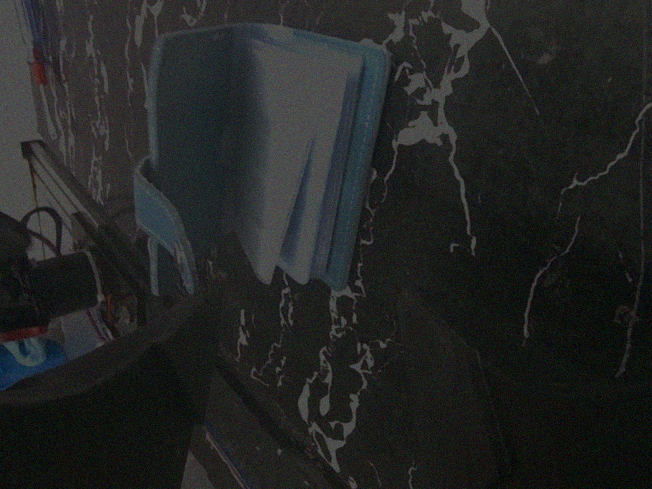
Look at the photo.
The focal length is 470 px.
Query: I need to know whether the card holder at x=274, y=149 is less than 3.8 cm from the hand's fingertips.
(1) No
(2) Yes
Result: 1
